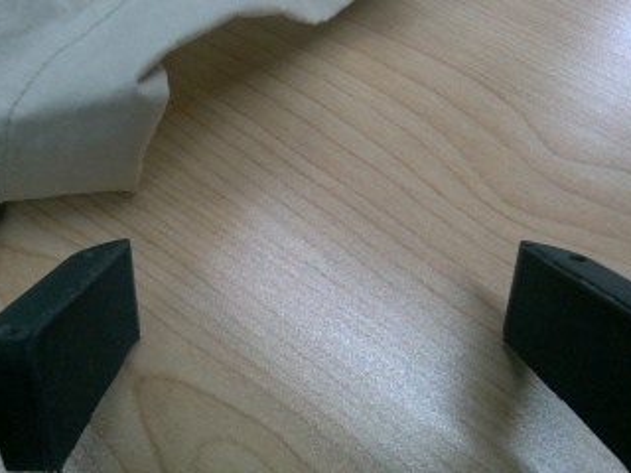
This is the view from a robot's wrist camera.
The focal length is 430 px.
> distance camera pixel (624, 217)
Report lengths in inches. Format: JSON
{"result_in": 4.8}
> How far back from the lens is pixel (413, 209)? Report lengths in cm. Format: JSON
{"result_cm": 11.8}
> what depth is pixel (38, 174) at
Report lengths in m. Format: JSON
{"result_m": 0.093}
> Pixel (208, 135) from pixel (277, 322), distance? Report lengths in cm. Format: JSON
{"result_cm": 6.1}
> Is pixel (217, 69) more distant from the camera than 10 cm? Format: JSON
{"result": true}
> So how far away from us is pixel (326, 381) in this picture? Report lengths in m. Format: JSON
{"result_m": 0.095}
